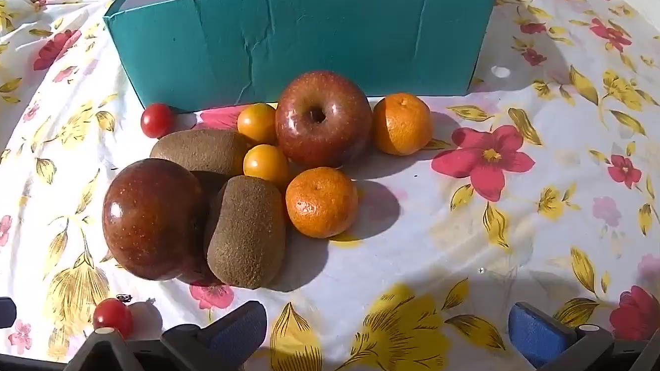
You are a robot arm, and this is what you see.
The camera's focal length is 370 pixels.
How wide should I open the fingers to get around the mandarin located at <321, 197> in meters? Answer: approximately 0.042 m
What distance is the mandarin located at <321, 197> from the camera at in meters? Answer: approximately 0.210 m
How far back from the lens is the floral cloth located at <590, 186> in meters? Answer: approximately 0.275 m
